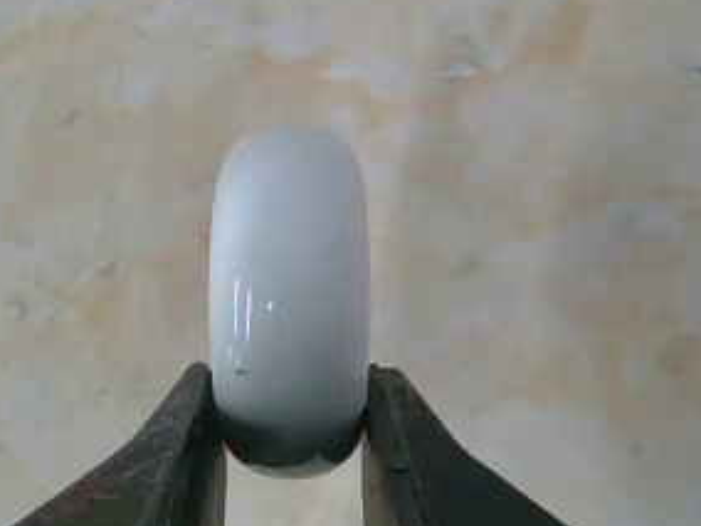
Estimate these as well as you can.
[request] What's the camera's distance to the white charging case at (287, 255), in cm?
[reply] Looks like 11.9 cm.
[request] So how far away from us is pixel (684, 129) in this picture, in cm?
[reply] Depth: 21.4 cm.
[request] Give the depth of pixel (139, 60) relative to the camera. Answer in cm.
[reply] 29.9 cm from the camera.
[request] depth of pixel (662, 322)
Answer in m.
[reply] Its depth is about 0.213 m.
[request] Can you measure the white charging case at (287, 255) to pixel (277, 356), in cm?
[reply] ~1.3 cm
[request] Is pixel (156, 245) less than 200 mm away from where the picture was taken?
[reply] no
